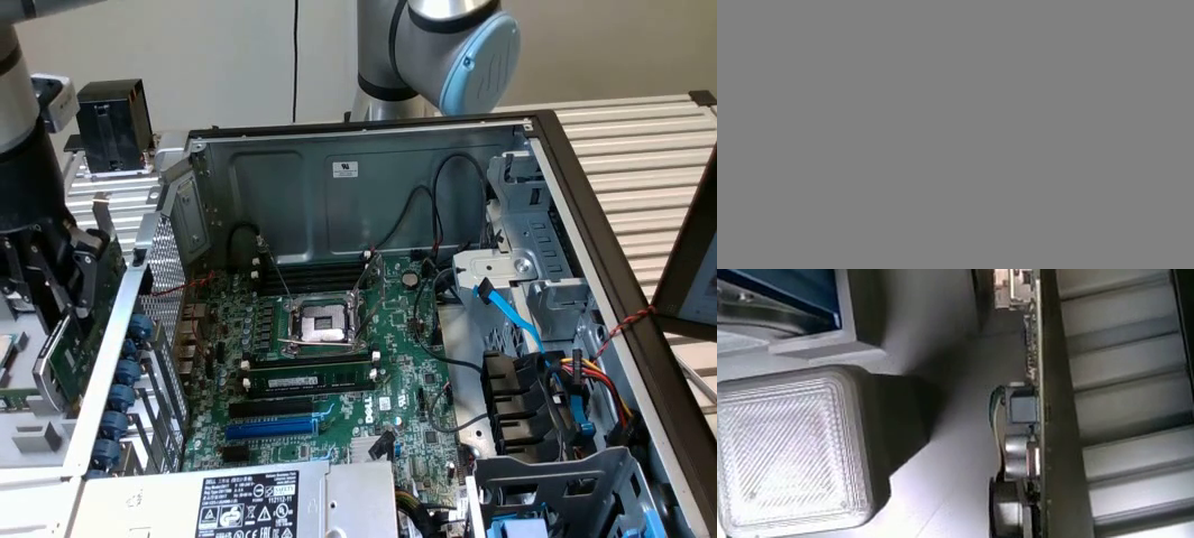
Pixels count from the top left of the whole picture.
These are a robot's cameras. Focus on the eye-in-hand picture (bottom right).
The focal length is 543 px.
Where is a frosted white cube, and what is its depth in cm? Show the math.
Pixel: (797, 454)
Endpoints: (813, 368), (834, 530)
Span in the image = √((834 − 813)² + (530 − 368)²) = 163 px
True span ≈ 2.7 cm
Depth = focal length × true span / span in the image = 543 × 2.7 / 163 = 9.0 cm
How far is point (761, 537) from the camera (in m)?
0.092
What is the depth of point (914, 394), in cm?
22.8
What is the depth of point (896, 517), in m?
0.232
